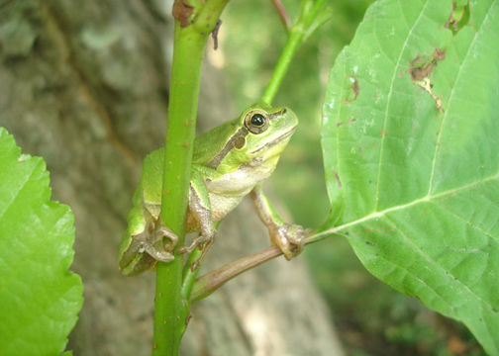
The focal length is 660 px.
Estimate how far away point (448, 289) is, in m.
0.098
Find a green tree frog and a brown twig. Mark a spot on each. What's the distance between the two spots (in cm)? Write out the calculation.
Green tree frog: at (214, 189), depth ≈ 12.6 cm
Brown twig: at (231, 272), depth ≈ 10.3 cm
Difference across the image ≈ 1.3 cm
Depth difference = 12.6 - 10.3 = 2.3 cm
Straight-line distance = √(difference across the image² + depth difference²) = √(1.3² + 2.3²) = 2.6 cm
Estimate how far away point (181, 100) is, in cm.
8.8
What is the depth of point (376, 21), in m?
0.103
